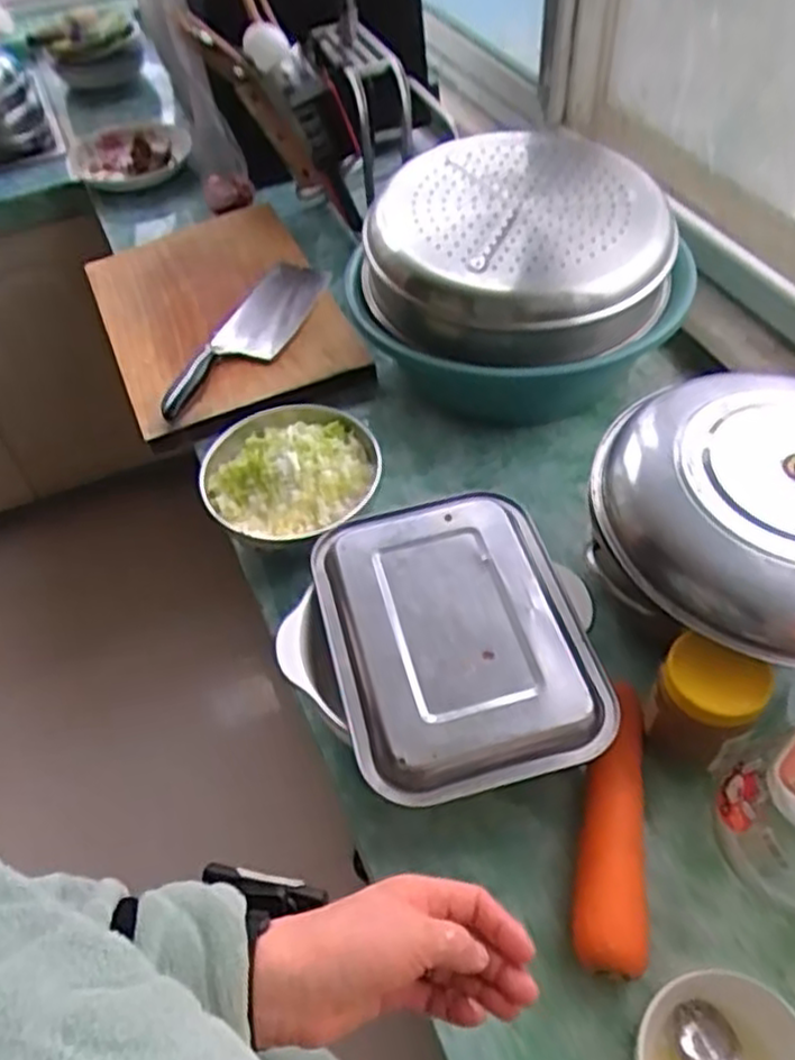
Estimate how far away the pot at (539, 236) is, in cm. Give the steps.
Edge pixels: (362, 246), (679, 246)
True span ~ 33.6 cm
Apparent span = 679 - 362 = 317 px
Focal length ~ 790 px
Depth = focal length * true span / apparent span = 790 * 33.6 / 317 = 83.7 cm
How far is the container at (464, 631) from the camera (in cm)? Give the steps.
Edge pixels: (422, 505), (500, 788)
True span ~ 23.2 cm
Apparent span = sqrt((500 - 422)**2 + (788 - 505)**2) = 294 px
Depth = focal length * true span / apparent span = 790 * 23.2 / 294 = 62.3 cm
